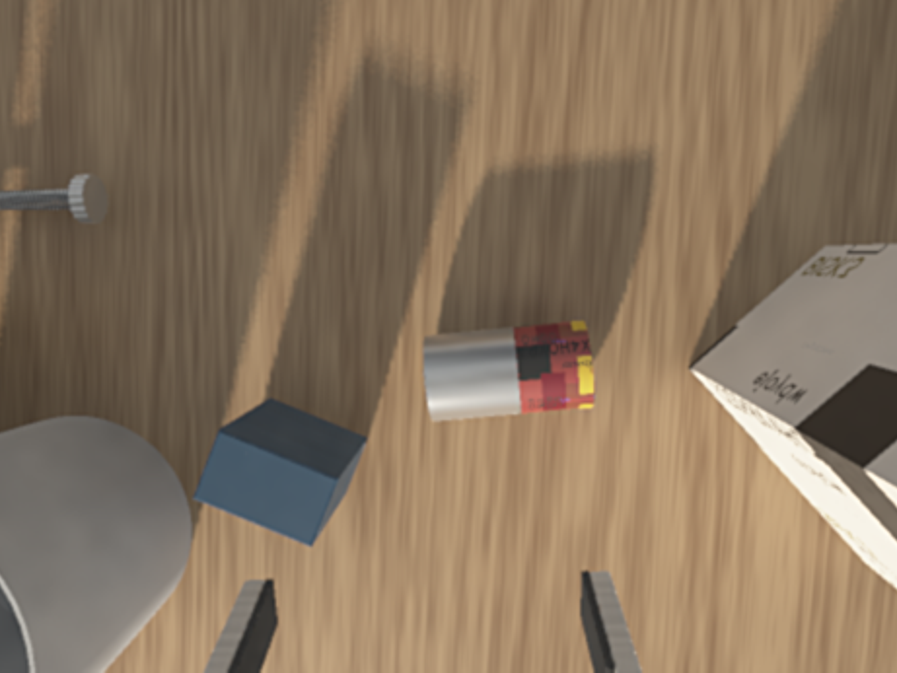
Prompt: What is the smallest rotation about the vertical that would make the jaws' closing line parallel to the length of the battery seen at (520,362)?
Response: 4°

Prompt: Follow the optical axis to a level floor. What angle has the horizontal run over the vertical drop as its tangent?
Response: 7°

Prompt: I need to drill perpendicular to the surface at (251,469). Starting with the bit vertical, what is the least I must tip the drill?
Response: 0°

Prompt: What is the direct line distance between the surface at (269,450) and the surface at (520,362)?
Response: 3.6 in

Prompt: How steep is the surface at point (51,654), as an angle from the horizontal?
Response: 90°

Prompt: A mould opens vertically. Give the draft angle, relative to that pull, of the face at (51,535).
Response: 1°

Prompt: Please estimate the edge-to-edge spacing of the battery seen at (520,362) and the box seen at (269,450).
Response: 1.2 in

